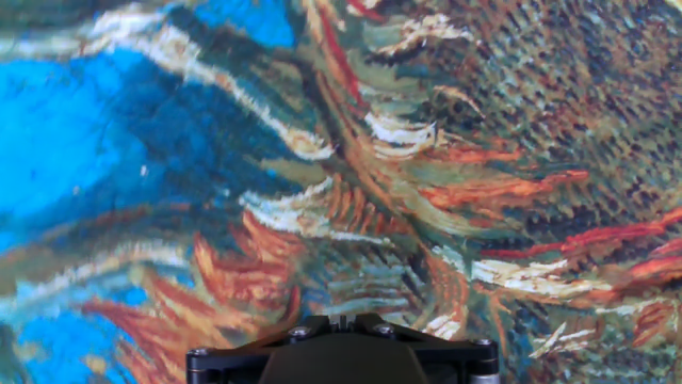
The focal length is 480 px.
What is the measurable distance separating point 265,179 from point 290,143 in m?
0.03

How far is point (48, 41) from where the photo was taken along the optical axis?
247 millimetres

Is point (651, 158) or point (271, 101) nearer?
point (271, 101)

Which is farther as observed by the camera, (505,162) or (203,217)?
(505,162)

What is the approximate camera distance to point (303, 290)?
0.932 feet

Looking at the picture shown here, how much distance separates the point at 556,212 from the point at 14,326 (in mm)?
322

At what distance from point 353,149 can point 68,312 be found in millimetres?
181

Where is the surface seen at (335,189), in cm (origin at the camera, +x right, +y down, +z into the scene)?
(-0.6, -0.6, 28.1)

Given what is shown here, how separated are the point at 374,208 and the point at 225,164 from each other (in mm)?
89

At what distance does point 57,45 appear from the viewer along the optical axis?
0.25 m

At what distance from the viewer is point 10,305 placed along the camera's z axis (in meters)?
0.26

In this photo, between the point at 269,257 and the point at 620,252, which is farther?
the point at 620,252

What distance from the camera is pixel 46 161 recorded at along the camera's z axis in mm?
253

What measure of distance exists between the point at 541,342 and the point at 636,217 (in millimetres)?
102

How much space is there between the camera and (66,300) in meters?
0.26

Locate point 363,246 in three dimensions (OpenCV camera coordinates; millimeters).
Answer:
(11, 29, 286)

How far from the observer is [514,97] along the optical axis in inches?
11.46

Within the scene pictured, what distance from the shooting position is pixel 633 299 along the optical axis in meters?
0.32

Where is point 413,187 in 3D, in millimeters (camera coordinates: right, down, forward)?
(41, -7, 286)

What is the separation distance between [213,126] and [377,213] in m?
0.11

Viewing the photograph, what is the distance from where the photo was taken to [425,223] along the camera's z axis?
29.1 cm
